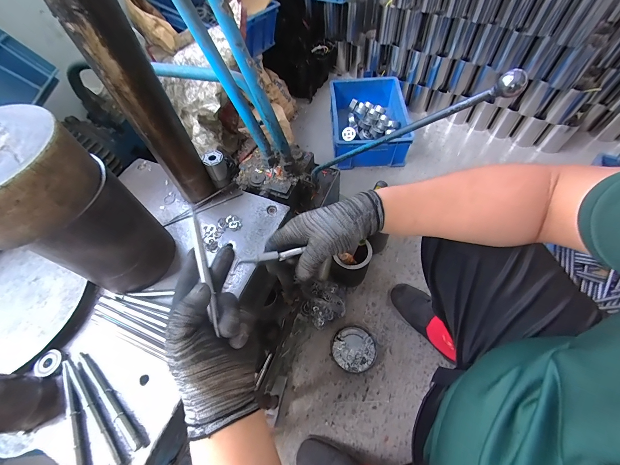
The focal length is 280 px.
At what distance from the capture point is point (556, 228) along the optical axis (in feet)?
1.107

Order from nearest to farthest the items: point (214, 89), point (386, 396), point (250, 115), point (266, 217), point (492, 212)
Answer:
point (492, 212), point (266, 217), point (250, 115), point (214, 89), point (386, 396)

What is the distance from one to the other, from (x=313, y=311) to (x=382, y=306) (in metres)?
0.217

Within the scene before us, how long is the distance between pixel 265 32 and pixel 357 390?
1266 millimetres

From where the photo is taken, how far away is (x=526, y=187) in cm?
34.3

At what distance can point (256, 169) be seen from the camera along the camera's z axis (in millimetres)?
702

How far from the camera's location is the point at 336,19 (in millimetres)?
1366

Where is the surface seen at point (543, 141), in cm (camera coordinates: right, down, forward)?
(92.0, -35.8, 111.6)

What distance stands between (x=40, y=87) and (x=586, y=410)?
0.841 meters

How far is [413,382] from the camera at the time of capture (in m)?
0.756

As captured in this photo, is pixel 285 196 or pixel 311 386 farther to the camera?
pixel 311 386

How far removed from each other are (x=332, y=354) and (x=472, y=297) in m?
0.476

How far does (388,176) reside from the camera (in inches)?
45.38

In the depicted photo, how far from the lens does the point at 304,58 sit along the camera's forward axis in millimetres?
1333

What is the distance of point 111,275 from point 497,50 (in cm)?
131.1

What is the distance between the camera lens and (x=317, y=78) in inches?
55.06

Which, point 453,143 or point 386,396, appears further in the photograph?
point 453,143

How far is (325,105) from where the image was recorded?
1.415 m

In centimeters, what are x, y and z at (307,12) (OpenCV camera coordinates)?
(-1.1, -106.7, 136.7)

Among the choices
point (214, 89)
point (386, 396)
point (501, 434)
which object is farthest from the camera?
point (386, 396)

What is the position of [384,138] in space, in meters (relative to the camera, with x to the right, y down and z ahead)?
(0.124, -0.156, 0.470)

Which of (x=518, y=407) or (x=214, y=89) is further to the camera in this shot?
(x=214, y=89)

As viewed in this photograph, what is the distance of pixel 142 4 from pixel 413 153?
1.030 m
